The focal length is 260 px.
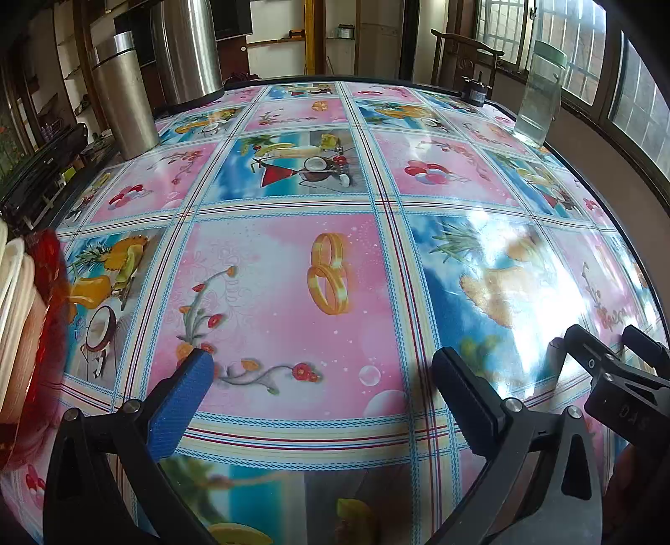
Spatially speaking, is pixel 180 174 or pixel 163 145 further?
pixel 163 145

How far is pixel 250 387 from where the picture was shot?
10.4 centimetres

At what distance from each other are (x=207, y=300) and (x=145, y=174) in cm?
20.6

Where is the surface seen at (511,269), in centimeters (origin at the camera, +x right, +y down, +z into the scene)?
(12.9, -0.3, 14.0)

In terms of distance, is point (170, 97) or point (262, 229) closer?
point (262, 229)

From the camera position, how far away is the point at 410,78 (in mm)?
1445

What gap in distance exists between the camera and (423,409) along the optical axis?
0.096m

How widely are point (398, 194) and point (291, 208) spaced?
0.080 metres

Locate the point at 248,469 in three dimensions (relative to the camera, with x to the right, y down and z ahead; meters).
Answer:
(-0.030, 0.081, 0.082)

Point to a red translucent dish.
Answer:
(48,294)

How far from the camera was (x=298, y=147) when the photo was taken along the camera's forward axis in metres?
0.228

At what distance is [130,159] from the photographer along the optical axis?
0.259 meters

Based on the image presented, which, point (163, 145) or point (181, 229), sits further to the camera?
point (163, 145)

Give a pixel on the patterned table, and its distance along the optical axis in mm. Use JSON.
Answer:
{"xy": [285, 294], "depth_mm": 133}

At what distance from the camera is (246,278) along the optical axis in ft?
0.456

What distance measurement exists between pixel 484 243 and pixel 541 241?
0.238ft

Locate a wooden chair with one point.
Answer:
(465, 55)

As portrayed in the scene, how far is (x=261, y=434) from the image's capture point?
0.092 metres

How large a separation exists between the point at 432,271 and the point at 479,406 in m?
0.089

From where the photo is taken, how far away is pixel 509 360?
4.19 inches
